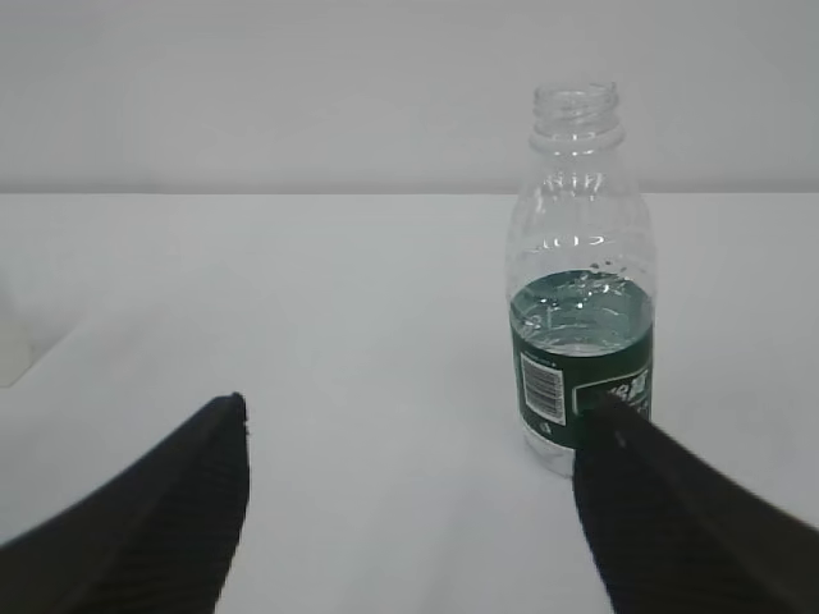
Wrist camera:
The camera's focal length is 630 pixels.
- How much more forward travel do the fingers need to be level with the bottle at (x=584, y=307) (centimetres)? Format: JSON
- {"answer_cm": 12}
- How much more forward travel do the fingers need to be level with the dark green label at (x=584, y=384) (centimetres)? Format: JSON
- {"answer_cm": 11}
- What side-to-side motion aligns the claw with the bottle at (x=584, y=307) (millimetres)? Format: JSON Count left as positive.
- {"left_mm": -71}
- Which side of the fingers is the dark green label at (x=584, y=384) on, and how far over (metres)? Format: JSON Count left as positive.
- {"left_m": -0.07}
